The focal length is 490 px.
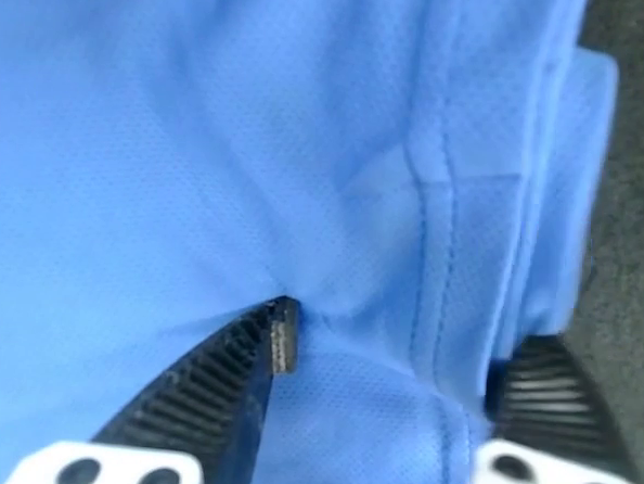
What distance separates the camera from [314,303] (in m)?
0.127

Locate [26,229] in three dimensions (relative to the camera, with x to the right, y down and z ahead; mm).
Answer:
(-74, -3, 122)

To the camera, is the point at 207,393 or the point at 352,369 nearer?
the point at 207,393

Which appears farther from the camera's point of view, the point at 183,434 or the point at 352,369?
the point at 352,369

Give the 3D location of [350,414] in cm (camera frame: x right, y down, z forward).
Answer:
(0.8, 4.6, 13.4)

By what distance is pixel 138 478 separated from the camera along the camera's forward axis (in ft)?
0.244

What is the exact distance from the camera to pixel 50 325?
0.428 feet

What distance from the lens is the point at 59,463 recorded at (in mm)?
75

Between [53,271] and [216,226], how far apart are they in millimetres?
44

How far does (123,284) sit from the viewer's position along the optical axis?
0.418 ft

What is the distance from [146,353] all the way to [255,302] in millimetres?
34

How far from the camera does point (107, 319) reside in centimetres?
13.1

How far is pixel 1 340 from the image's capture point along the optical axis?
0.131 metres

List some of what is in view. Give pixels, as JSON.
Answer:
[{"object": "blue shirt", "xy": [184, 141]}]

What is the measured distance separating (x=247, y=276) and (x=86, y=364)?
53mm

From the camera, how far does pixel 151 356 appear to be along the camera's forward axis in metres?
0.134

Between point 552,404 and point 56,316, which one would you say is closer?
point 552,404
